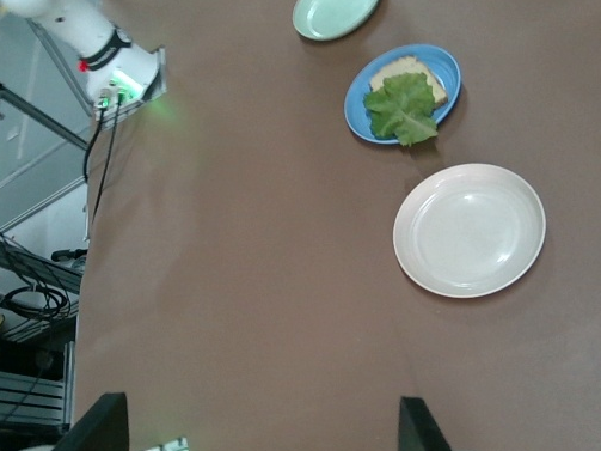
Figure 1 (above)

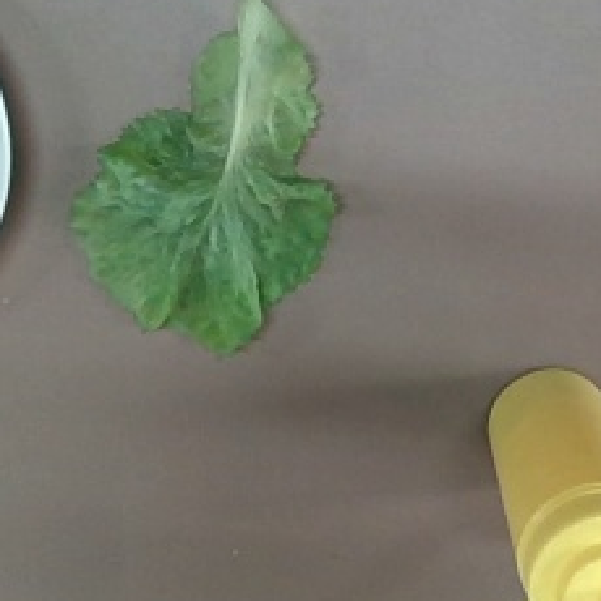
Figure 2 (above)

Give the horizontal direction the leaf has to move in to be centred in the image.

right

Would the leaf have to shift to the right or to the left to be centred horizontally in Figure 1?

left

